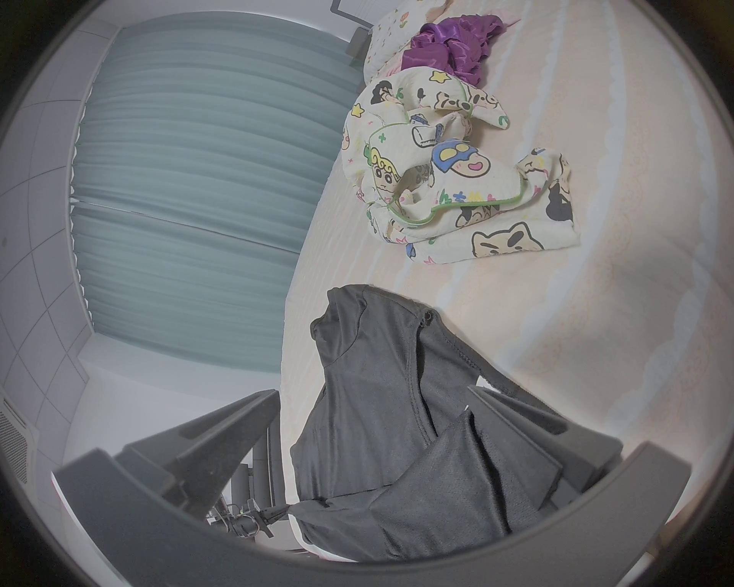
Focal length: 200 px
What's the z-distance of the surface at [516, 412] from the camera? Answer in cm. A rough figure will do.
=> approx. 6cm
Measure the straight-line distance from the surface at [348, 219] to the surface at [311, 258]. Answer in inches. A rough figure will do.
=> approx. 16in
